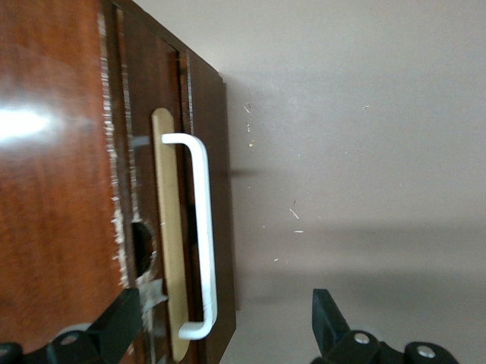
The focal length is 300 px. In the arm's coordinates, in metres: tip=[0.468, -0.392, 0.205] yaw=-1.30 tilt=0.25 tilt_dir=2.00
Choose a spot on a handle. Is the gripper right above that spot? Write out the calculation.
Handle: pixel (200, 227)
Where the gripper would land: (278, 213)
Gap right in the picture ≈ -0.036 m
Gap up in the picture ≈ 0.023 m, after correcting for the viewing angle (in raw pixels, the point is below the landing spot)
Picture right, in the arm's axes = (cos(yaw), sin(yaw)) = (cos(-1.30), sin(-1.30)) = (0.267, -0.964)
Picture up, in the arm's axes = (-sin(yaw), cos(yaw)) = (0.964, 0.267)
Move = gap right × picture right + gap up × picture up = -0.036 × (0.267, -0.964) + 0.023 × (0.964, 0.267) = (0.013, 0.041) m
Target = tip + move = (0.468, -0.392) + (0.013, 0.041) = (0.481, -0.351) m
Length of the move = √(0.013² + 0.041²) = 0.043 m
Lined up (within 0.02 m)? 0.043 ≥ 0.02, so no
